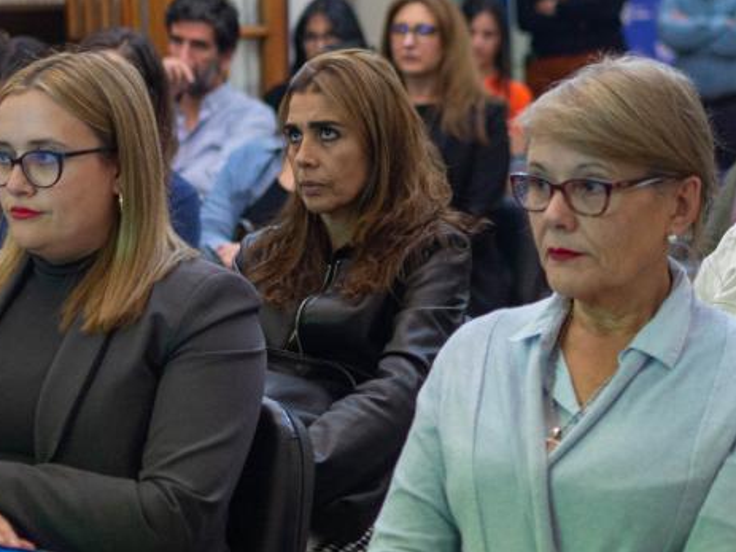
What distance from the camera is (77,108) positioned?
6.98 feet

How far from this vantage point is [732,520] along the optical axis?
1.60 meters

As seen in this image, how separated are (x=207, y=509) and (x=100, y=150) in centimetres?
47

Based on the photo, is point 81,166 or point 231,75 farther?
point 231,75

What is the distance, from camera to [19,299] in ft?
7.15

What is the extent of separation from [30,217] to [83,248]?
0.07 m

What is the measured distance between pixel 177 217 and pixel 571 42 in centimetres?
314

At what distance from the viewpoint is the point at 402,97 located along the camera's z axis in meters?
2.87

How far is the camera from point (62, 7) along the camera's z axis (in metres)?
6.06

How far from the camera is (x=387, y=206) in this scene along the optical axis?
2800mm

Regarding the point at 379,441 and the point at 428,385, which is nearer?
the point at 428,385

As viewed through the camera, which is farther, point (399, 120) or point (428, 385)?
point (399, 120)

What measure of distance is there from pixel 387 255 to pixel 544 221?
3.46 feet

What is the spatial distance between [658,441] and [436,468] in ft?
0.82

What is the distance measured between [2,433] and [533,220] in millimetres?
727

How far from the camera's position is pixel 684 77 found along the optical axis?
180 centimetres

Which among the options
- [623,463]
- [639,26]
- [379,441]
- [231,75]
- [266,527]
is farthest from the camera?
[639,26]

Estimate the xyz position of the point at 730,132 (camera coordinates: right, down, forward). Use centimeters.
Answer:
(120, -47, 568)

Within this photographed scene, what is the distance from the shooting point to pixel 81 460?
203cm

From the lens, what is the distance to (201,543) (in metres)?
2.00

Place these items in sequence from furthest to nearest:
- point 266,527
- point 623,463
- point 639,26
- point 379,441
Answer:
point 639,26 > point 379,441 > point 266,527 > point 623,463

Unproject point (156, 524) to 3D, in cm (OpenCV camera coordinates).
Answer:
(-23, 27, 194)

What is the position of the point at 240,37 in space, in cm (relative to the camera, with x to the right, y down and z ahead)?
(-42, -79, 579)
